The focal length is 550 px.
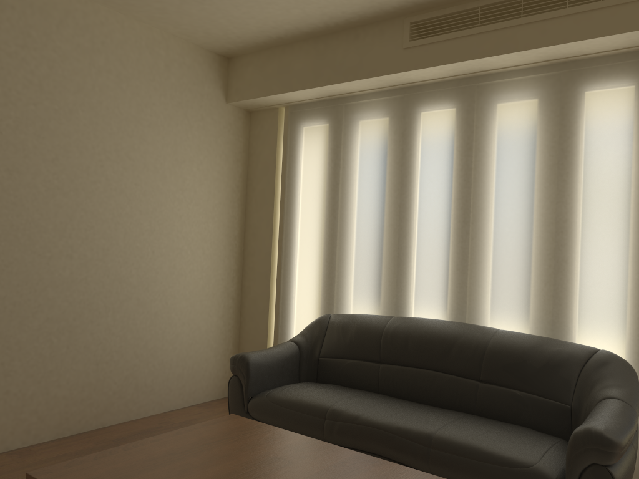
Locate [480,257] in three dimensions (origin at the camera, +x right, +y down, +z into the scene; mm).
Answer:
(1079, 119, 3716)

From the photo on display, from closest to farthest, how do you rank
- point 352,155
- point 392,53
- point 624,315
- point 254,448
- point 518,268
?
point 254,448 < point 624,315 < point 518,268 < point 392,53 < point 352,155

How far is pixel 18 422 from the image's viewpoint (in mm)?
3512

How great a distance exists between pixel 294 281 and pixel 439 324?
1.49 meters

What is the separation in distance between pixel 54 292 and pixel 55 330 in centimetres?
26

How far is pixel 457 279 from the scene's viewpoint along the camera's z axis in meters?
3.81

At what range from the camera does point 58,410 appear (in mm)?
3719

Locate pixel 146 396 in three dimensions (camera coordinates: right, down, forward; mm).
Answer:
(-1339, 1218, 4278)

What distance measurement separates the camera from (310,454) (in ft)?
7.65

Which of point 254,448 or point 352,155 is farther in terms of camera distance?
point 352,155

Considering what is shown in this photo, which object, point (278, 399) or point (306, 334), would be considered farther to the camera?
point (306, 334)

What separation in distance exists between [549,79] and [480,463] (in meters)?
2.36

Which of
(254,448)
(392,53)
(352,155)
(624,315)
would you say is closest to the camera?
(254,448)

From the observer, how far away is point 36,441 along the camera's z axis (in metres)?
3.61

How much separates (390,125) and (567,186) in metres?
1.36

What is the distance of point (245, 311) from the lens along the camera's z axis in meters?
5.03

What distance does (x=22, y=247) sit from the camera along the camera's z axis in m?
3.51

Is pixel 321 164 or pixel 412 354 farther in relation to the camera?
pixel 321 164

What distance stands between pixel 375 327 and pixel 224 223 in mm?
1820

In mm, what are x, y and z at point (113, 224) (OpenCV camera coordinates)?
(-1496, -111, 4014)

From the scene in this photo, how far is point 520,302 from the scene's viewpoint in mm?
3543

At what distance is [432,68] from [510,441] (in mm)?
2366

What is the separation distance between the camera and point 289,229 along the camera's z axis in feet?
15.5
